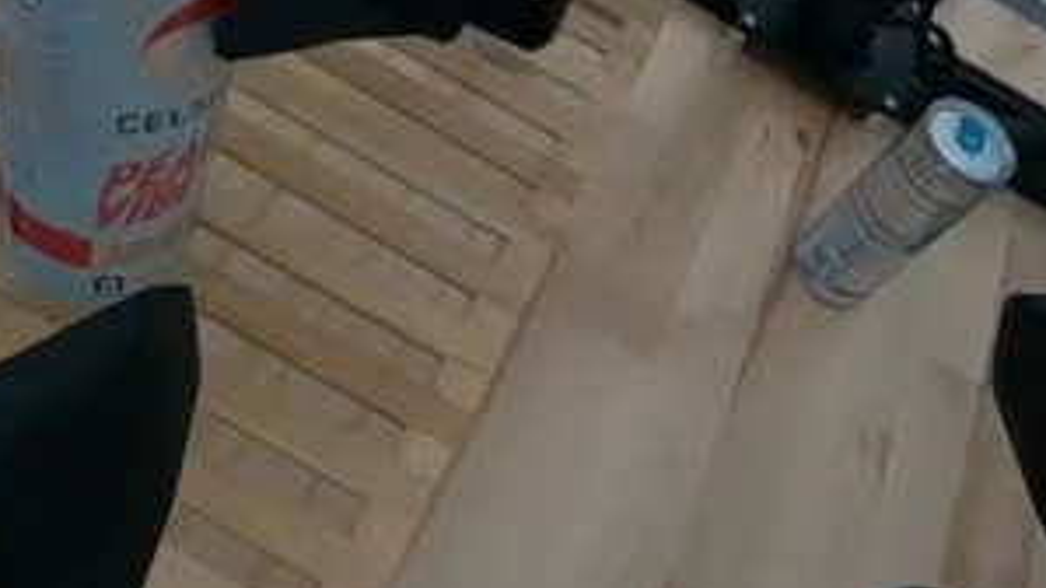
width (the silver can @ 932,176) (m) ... 0.051
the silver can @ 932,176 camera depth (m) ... 0.574
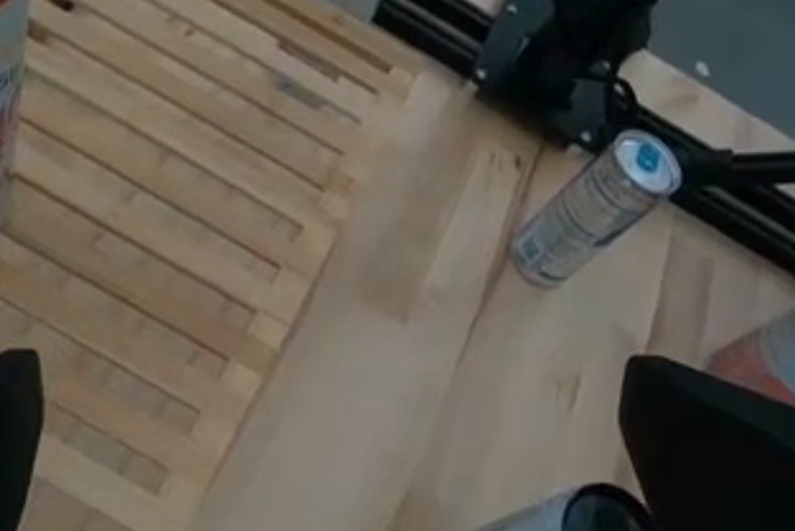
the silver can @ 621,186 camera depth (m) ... 0.555
